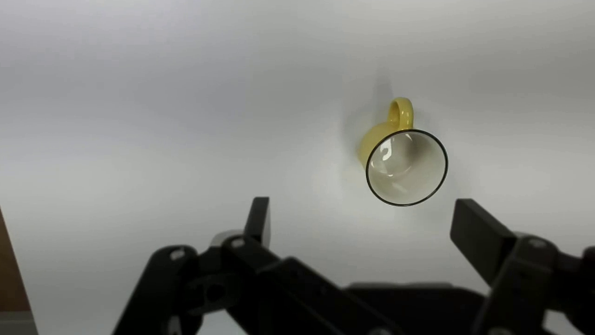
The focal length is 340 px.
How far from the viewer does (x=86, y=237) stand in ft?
1.72

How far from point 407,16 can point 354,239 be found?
31.3 centimetres

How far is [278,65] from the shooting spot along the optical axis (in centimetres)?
43.3

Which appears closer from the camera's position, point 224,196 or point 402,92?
point 402,92

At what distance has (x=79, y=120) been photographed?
18.10 inches

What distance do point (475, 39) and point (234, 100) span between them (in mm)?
310

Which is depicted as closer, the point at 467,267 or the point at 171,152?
the point at 171,152

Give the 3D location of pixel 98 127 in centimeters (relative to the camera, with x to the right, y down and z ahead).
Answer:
(-27.2, -5.6, 46.3)

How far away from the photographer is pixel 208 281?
0.365 ft

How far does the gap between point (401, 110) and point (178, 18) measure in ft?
0.95

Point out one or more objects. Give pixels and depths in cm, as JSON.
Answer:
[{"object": "mug", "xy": [375, 141], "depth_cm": 39.8}]

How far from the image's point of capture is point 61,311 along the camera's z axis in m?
0.58

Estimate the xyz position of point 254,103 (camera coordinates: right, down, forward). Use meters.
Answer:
(-0.059, -0.086, 0.449)

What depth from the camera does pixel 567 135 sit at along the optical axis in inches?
18.05

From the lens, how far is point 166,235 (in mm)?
518

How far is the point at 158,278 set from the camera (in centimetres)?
9.7

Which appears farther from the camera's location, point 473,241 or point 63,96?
point 63,96

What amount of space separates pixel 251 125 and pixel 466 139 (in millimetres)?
290
